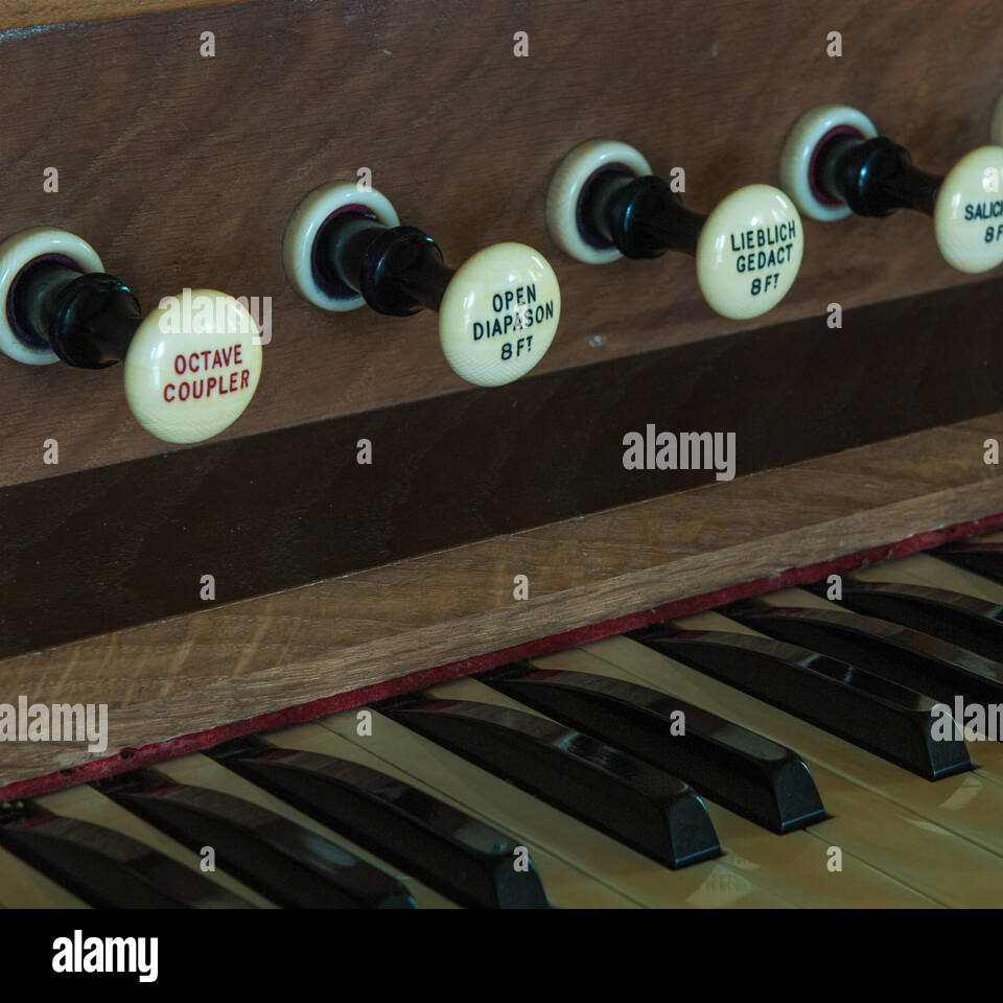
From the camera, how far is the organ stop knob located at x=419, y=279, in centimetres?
57.4
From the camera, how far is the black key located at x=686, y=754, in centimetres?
56.6
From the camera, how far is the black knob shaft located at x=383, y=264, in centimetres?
57.4
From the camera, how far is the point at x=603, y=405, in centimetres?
63.8
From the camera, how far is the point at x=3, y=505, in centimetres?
56.8
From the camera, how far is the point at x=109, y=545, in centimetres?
56.9
